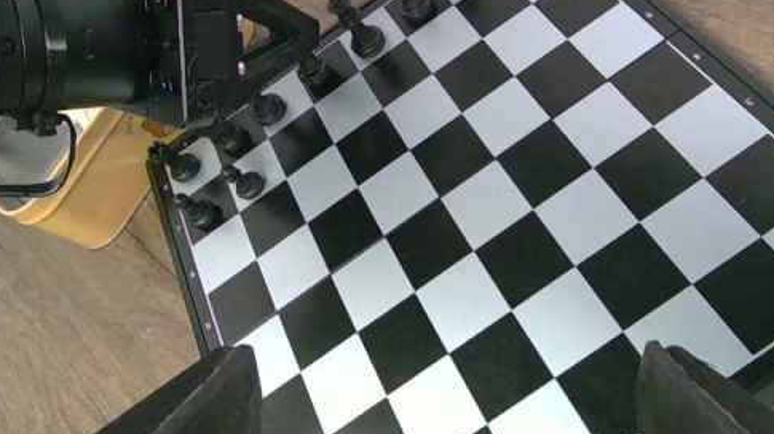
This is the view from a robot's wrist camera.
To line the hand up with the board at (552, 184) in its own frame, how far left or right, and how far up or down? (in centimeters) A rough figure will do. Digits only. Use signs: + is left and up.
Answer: [-5, -5]
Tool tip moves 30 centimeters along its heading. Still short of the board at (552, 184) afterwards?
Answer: No.
